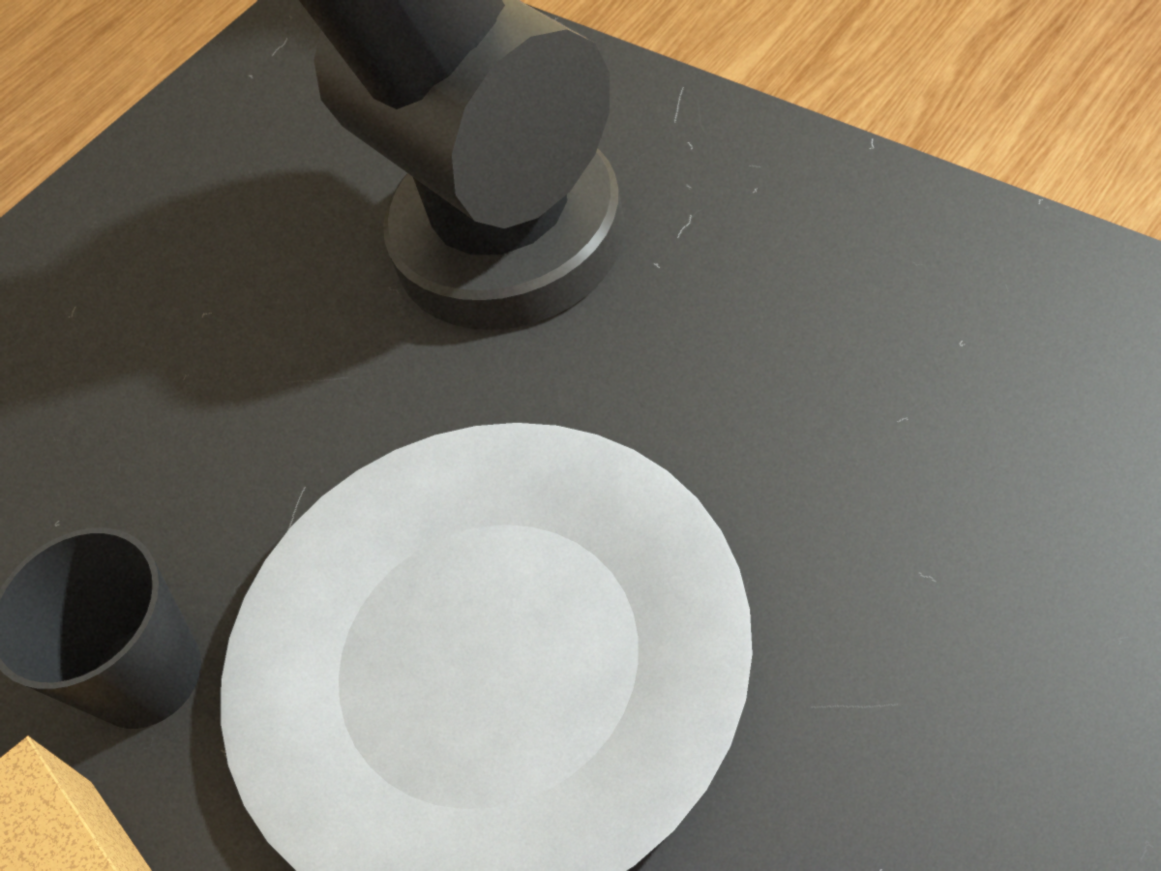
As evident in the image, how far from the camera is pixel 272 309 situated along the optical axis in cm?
81.4

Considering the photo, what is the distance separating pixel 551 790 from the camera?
606 millimetres

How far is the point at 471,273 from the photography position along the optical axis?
75.5 centimetres

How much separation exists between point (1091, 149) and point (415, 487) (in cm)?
142.1

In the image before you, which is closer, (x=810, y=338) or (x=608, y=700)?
(x=608, y=700)

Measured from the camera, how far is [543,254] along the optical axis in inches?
29.69

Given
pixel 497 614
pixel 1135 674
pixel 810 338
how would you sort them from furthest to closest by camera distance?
1. pixel 810 338
2. pixel 497 614
3. pixel 1135 674

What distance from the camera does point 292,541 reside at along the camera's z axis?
27.27 inches

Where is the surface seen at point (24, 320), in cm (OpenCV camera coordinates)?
(-35.8, -7.4, 84.5)

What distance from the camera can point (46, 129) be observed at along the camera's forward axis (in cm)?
222.2

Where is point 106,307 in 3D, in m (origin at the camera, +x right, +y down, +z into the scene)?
(-0.303, -0.082, 0.840)

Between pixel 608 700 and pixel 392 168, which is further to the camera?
pixel 392 168

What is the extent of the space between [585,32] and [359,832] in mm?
567

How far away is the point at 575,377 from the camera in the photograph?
744mm

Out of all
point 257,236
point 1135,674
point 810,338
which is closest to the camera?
point 1135,674

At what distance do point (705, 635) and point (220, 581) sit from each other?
0.267 meters

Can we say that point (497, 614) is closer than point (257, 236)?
Yes

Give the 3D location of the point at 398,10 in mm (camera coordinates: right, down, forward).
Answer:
(-84, -195, 603)

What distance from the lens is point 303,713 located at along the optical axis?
0.644m

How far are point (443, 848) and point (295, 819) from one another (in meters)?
0.072

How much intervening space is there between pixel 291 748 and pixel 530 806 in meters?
0.122

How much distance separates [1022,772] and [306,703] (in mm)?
338

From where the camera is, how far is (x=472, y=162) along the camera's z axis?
2.169ft
